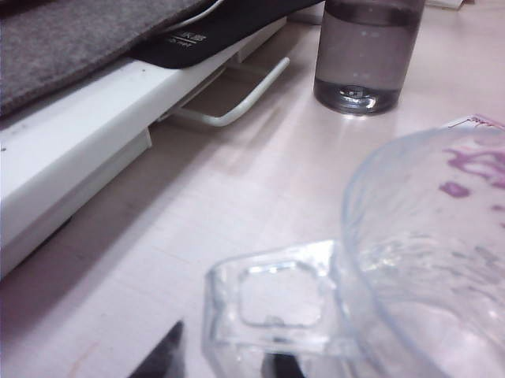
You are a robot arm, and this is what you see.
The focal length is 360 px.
The left-right offset of the dark grey tumbler near 367,39 with respect to the end effector is 8.3 centimetres to the right.
In the pointing direction, the distance still to close between the jaws and the dark grey tumbler near 367,39 is 20.8 centimetres.
In gripper coordinates, the vertical delta from the gripper's pointing axis to the dark grey tumbler near 367,39 is 4.9 centimetres up.
